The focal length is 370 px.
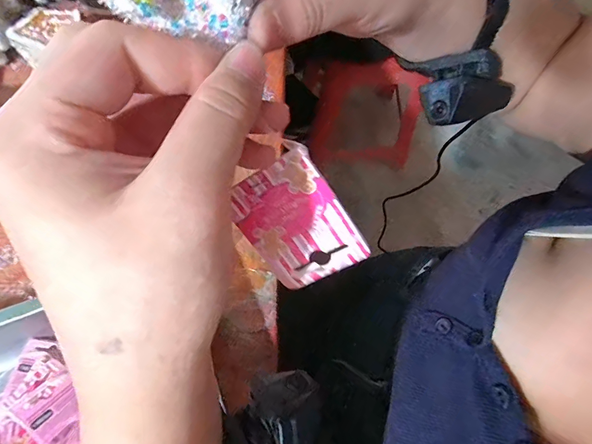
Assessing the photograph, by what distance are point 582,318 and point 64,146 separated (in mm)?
253

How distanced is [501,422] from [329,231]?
0.488 ft

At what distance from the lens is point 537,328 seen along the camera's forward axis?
0.710ft

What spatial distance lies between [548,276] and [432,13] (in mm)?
170

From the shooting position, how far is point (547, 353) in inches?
8.17

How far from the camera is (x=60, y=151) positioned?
9.6 centimetres

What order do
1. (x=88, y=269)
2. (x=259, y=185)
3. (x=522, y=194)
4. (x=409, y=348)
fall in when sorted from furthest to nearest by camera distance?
(x=522, y=194), (x=409, y=348), (x=259, y=185), (x=88, y=269)

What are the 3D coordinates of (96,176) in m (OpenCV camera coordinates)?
(-0.054, -0.012, 0.100)

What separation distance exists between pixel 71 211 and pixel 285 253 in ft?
0.303

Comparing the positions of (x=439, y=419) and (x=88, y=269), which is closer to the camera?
(x=88, y=269)

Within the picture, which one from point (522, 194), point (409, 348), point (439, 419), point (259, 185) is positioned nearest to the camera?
point (259, 185)

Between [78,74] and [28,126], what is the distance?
0.019m

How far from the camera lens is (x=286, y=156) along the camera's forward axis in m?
0.145

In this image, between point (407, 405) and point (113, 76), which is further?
point (407, 405)

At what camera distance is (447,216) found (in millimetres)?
1202

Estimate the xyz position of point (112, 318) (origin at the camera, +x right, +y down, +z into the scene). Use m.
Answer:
(-0.050, 0.026, 0.099)

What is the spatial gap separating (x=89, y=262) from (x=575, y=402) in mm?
236

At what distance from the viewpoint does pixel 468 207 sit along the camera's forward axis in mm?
1187

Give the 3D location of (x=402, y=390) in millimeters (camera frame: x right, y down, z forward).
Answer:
(74, 116, 251)

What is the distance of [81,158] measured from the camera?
0.325ft

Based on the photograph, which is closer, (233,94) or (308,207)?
(233,94)

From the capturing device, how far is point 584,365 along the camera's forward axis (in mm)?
191

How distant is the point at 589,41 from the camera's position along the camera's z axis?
269 mm
